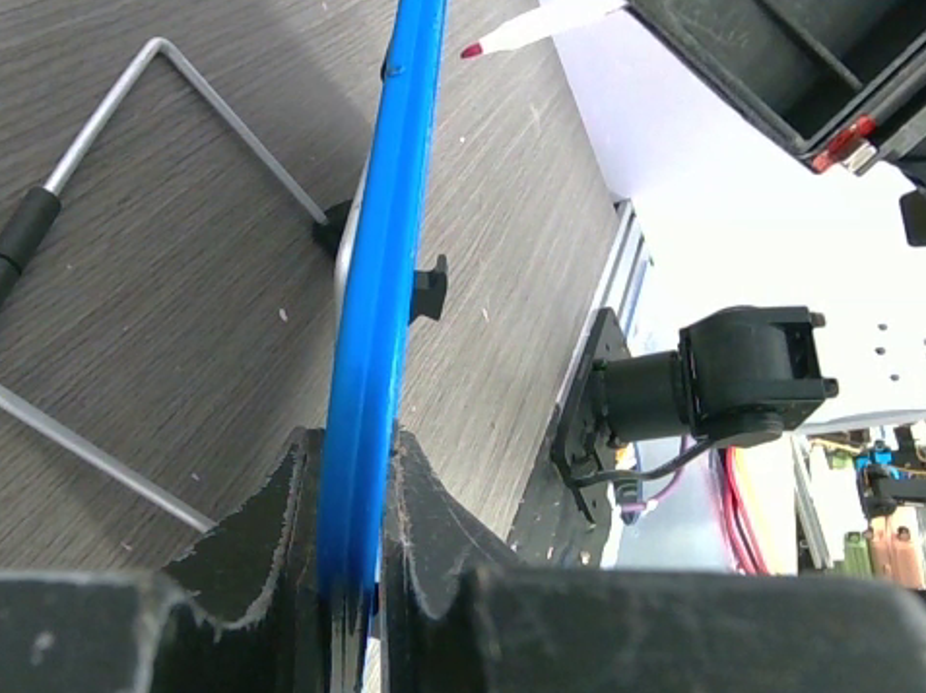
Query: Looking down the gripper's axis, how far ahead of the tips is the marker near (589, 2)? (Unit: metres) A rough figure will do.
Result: The along-axis distance from the fingertips to the marker near (589, 2) works out to 0.14 metres.
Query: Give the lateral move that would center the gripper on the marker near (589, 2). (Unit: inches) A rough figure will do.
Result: The sideways correction needed to align the end effector with the marker near (589, 2) is 3 inches to the right.
